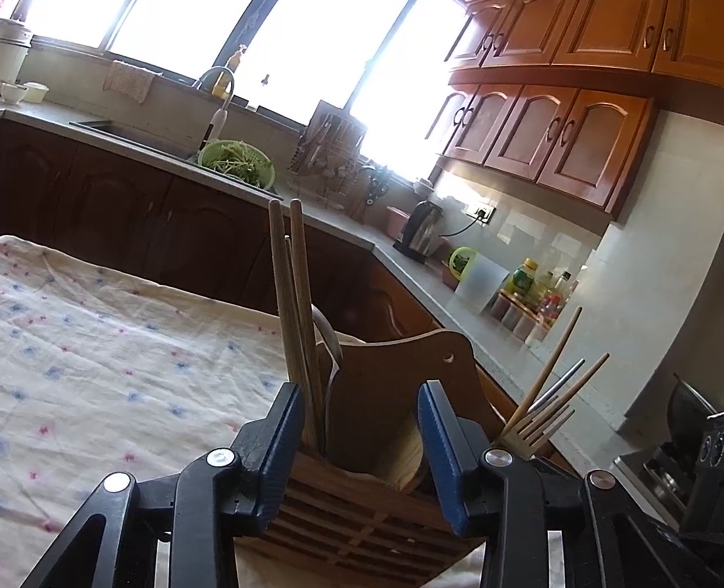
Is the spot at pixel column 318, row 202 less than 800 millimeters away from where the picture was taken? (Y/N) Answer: N.
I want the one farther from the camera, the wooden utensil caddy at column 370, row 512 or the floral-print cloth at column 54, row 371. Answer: The floral-print cloth.
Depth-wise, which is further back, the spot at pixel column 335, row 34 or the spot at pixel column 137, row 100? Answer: The spot at pixel column 335, row 34.
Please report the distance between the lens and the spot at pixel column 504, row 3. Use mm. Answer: Approximately 1240 millimeters.
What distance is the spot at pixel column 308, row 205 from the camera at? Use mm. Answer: Approximately 1344 millimeters.
